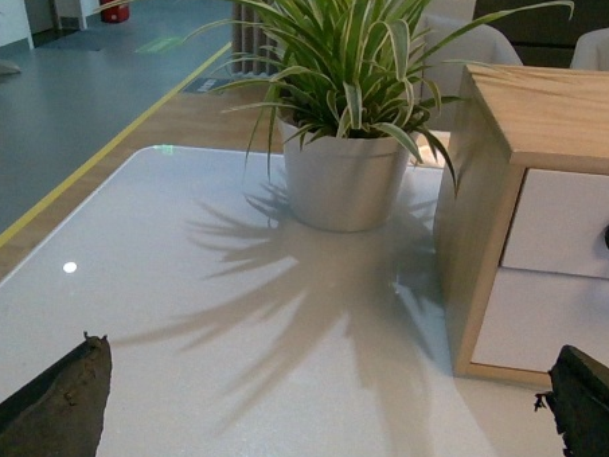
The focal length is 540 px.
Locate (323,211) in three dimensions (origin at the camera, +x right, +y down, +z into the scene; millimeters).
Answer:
(22, -20, 663)

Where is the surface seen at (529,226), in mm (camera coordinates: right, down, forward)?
(156, -1, 381)

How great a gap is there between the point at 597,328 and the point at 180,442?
332 millimetres

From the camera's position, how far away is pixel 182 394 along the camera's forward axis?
43.8 cm

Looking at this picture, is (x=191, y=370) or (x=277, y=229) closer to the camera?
(x=191, y=370)

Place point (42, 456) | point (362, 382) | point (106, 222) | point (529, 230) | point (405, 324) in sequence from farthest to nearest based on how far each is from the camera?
point (106, 222)
point (405, 324)
point (362, 382)
point (529, 230)
point (42, 456)

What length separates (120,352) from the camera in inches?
18.74

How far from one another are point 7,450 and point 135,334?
45.5 centimetres

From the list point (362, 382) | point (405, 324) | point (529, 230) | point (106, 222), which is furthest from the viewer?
point (106, 222)

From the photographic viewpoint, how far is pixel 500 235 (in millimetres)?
391

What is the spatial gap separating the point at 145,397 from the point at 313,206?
1.048ft

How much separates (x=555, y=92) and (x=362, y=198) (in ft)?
0.770

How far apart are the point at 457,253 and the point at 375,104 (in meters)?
0.187

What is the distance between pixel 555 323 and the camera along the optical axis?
1.384ft

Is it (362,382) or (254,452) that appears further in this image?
(362,382)

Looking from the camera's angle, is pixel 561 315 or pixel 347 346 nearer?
pixel 561 315

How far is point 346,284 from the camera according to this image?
0.587 metres

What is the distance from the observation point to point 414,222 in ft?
2.342

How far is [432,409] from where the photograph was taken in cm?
43.9

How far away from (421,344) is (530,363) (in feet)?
0.318

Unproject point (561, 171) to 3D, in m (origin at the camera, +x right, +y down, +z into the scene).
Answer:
(0.169, -0.037, 0.362)

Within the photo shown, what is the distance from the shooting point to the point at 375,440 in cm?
41.0

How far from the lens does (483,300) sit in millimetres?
420
